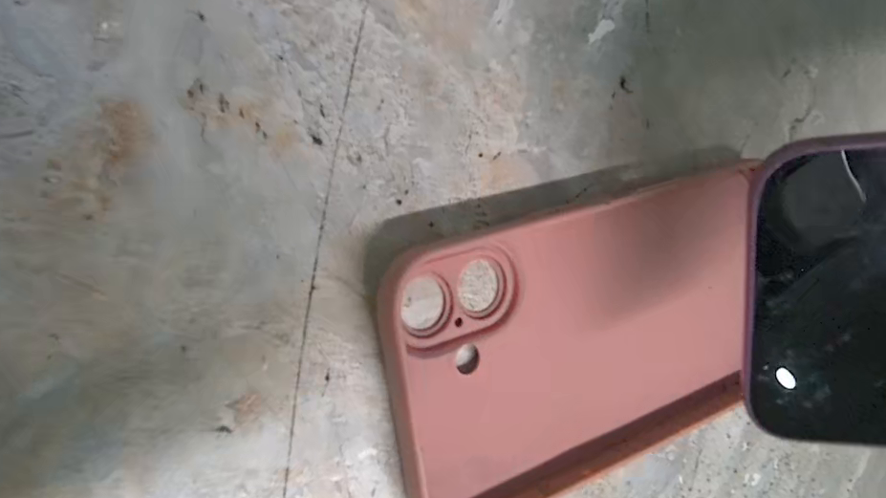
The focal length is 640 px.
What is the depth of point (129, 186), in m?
0.137
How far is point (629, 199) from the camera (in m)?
0.191
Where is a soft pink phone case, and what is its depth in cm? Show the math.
Position in the image: (604, 344)
Edge pixels: (550, 214), (617, 463)
Size in the image = √((617 - 550)² + (463 - 214)²) = 258 px
Physical size ≈ 7.6 cm
Distance = focal length · physical size / size in the image = 640 · 7.6 / 258 = 18.9 cm
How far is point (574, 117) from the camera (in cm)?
18.8
